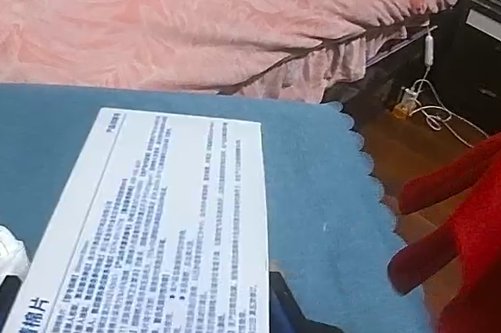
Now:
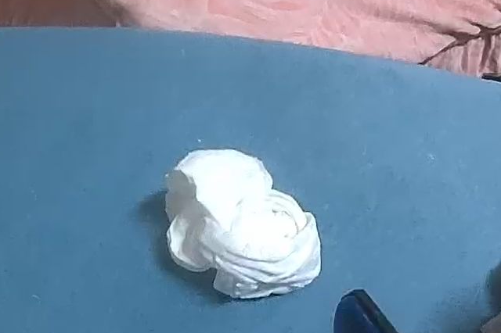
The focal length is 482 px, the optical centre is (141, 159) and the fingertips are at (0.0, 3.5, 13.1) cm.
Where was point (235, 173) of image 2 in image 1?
out of view
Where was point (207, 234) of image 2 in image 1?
out of view
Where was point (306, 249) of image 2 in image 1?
[9, 268]
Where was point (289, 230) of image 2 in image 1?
[0, 254]
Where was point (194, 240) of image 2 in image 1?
out of view
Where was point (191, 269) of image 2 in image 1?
out of view
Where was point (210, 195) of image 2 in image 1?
out of view
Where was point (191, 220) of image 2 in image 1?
out of view
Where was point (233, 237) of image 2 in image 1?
out of view
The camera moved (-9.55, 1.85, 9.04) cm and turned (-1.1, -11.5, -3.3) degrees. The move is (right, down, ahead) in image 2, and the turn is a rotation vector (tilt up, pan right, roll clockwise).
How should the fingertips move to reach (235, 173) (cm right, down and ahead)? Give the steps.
In image 1: out of view, so can't triangulate
Depth ≈ 20.6 cm
Right of the camera = (x - centre x) * depth / focal length = (235 - 141) * 20.6 / 482 = 4.0 cm
Down from the camera = (y - centre y) * depth / focal length = (173 - 159) * 20.6 / 482 = 0.6 cm
Offset = (right, down, depth) - fingertips = (4.0, 0.6, 20.6) - (0.0, 3.5, 13.1) = (4.0, -2.9, 7.5) cm
If I closed now, would that point be between the fingertips? no
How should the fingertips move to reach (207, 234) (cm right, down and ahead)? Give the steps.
In image 1: out of view, so can't triangulate
Depth ≈ 19.1 cm
Right of the camera ≈ 2.7 cm
Down from the camera ≈ 3.1 cm
Offset = (right, down, depth) - fingertips = (2.7, 3.1, 19.1) - (0.0, 3.5, 13.1) = (2.7, -0.4, 6.0) cm
If I closed now, would that point be between the fingertips? no
